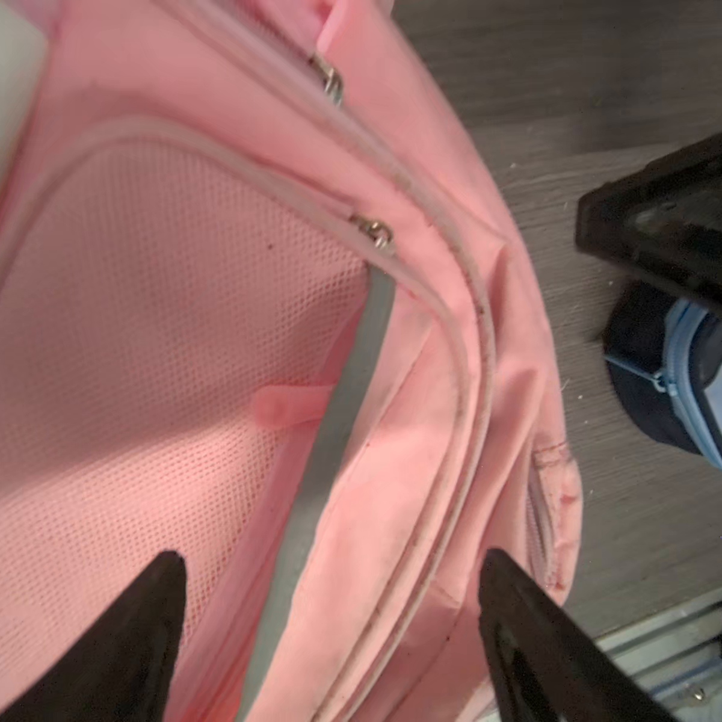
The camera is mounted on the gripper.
<question>What would it take, sideways and vertically, for the arm to point at the grey reflective strip at x=334, y=429?</question>
<answer>Right 0.4 centimeters, then up 1.4 centimeters.</answer>
<question>up or down, gripper frame, gripper line to the bag at x=226, y=359, how far</question>
<answer>Up 3.2 centimeters.</answer>
<question>Moving forward 4 centimeters along where it's aimed, does the hand stay short of the zip slider at x=375, y=229? Return a boolean.</question>
<answer>True</answer>
<question>Is the bag at x=226, y=359 to the gripper's left or to its right?</question>
<answer>Left.</answer>
<question>up or down, gripper frame, gripper line to the zip slider at x=375, y=229, how far</question>
<answer>Up 6.2 centimeters.</answer>
<question>How far must the arm move sideways so the gripper is aligned with the zip slider at x=375, y=229?</question>
<answer>Right 1.6 centimeters.</answer>
